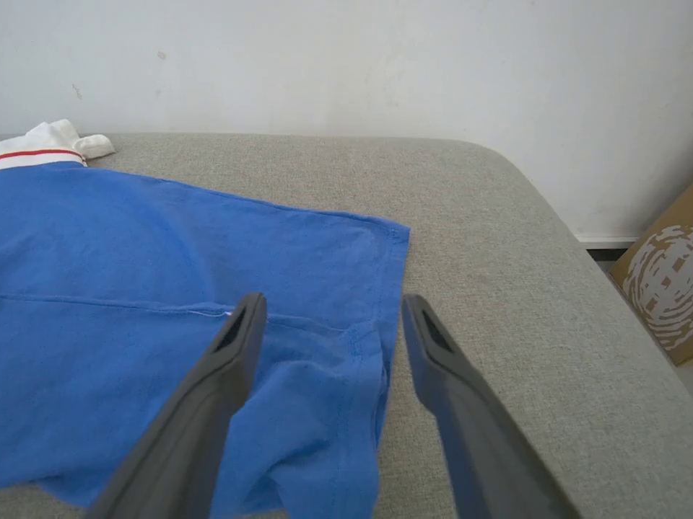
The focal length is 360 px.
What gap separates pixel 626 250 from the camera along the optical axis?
0.80 meters

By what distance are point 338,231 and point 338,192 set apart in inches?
2.36

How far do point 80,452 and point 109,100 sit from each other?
1.583 feet

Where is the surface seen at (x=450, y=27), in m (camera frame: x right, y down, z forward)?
(0.134, -0.298, 0.453)

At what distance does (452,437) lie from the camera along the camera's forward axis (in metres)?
0.07

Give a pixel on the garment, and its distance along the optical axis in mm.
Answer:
(92, 252), 243 mm

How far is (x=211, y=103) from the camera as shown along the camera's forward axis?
491 mm

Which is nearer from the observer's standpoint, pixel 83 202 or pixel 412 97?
pixel 83 202

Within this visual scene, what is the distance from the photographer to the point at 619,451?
21.0 cm

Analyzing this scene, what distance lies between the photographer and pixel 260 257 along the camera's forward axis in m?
0.26

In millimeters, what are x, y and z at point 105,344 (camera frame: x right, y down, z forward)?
(-141, 50, 201)

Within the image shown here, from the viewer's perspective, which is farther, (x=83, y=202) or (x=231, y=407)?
(x=83, y=202)

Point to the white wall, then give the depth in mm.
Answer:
(308,65), 469 mm

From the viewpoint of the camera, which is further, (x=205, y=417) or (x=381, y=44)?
(x=381, y=44)

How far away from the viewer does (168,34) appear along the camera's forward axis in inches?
16.60

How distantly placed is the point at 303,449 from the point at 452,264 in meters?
0.18

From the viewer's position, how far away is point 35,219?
0.26 meters

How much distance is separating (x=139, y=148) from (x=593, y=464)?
45.1cm

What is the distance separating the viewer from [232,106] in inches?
19.59
